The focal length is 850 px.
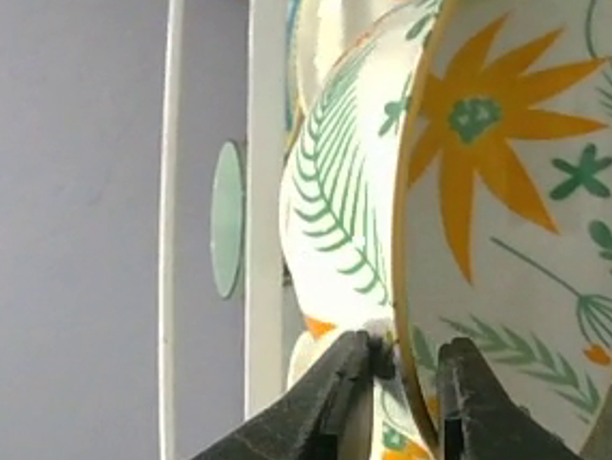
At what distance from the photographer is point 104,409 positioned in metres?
0.846

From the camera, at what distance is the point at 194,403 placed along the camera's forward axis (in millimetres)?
867

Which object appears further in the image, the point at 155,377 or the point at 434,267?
the point at 155,377

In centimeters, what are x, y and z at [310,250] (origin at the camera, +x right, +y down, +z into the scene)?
(0.1, 0.4, 17.4)

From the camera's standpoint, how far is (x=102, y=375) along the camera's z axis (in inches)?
33.32

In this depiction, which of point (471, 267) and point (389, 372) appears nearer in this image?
point (389, 372)

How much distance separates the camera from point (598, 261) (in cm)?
22.5

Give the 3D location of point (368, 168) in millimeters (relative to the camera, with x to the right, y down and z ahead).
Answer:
(12, -11, 157)

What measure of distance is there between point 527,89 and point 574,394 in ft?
0.266

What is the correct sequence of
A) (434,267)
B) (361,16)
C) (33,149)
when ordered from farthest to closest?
(33,149) > (361,16) > (434,267)

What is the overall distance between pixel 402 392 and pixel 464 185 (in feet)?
0.256

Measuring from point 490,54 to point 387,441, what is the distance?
10.4 cm

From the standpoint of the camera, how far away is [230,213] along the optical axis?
0.658 meters

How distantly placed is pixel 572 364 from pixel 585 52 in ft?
0.274

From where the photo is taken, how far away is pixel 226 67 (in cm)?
88.3

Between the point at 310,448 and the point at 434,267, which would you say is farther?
the point at 434,267

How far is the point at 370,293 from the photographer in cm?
15.3

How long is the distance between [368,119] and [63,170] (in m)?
0.722

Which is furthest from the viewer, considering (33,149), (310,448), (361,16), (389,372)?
(33,149)

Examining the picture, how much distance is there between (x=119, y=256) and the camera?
0.853 meters

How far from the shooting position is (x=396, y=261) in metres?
0.149

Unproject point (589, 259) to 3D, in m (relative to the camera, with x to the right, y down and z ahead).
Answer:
(0.078, 0.008, 0.224)

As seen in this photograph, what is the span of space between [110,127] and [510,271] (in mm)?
691
